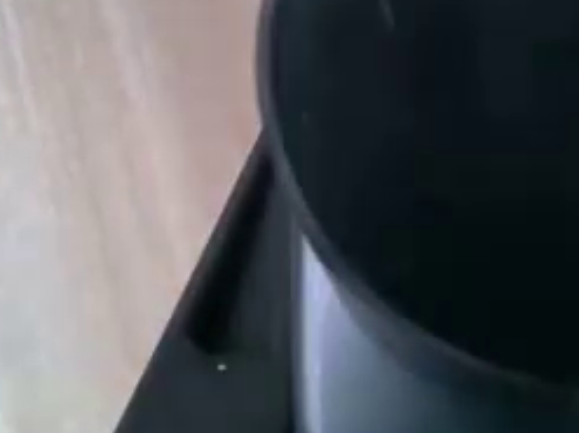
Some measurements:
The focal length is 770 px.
Estimate the distance that separates the spot at (x=57, y=392) and the spot at (x=87, y=108). (in metres) A rough figure will do.
0.14
Check: the spot at (x=127, y=31) nearer than 0.3 m to camera? (yes/no)
no
Determine the distance from the spot at (x=125, y=345) to the spot at (x=127, y=31). (in metres) A rough figure will do.
0.16
Checking: how far is the spot at (x=57, y=392) from my camera right now (metres)? A rough figure will do.
0.37
If you measured straight from the spot at (x=109, y=73) to the spot at (x=230, y=87) with a ruler, what would you get (metres)? A rough figure will do.
0.08
What distance is the spot at (x=26, y=188) from the camera at (metres)? A rough figure will do.
0.37
Guess how far the spot at (x=109, y=73) is from the lens. (in metres) A rough figure will do.
0.40
